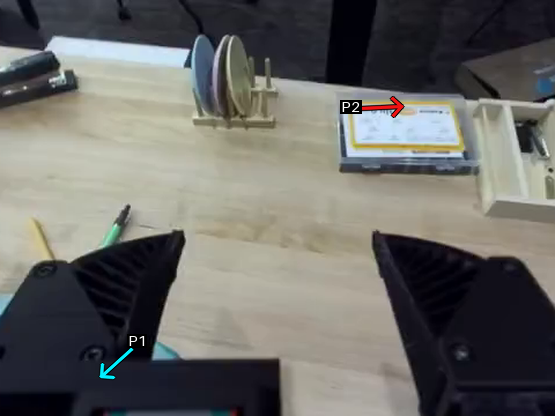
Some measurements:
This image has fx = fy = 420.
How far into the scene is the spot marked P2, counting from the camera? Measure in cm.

63.2

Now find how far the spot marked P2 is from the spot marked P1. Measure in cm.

60.9

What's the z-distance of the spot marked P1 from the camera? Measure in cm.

10.2

